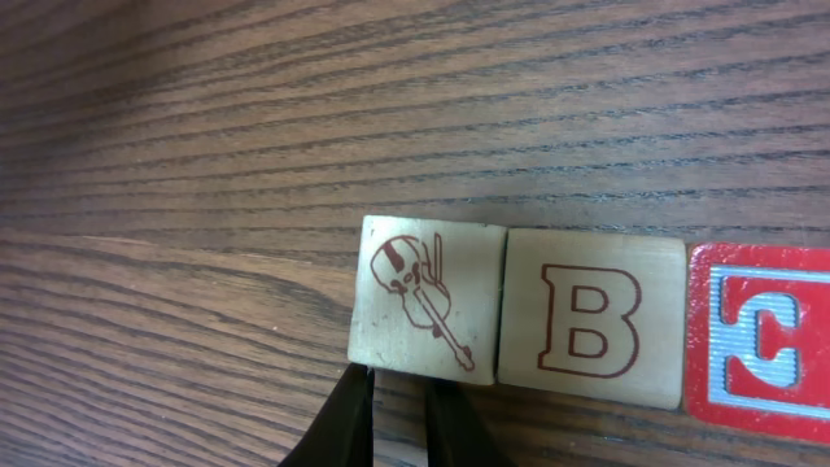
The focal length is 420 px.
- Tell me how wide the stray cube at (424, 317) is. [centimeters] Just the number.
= 2.9
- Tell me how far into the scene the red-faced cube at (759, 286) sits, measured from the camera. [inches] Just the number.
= 2.7
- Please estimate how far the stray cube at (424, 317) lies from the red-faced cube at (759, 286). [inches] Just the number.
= 2.2
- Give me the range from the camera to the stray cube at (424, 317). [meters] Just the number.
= 0.082
